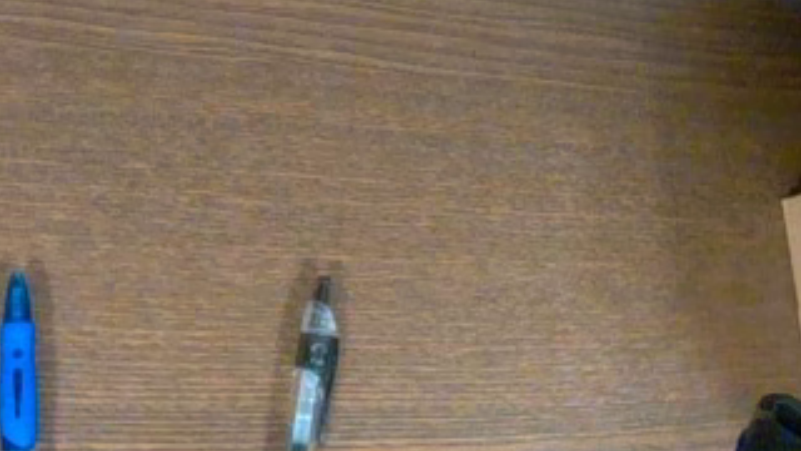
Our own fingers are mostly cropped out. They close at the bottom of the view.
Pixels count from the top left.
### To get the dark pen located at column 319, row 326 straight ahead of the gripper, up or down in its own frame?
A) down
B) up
A

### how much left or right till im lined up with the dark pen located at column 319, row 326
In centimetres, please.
1.3 cm to the left

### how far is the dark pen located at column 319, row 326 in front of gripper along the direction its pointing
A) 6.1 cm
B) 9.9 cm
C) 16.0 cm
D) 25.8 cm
C

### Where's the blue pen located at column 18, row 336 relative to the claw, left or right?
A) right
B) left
B

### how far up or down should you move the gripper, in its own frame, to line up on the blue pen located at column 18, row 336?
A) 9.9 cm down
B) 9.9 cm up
A

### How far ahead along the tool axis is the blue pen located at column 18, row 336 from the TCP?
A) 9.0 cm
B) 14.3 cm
B

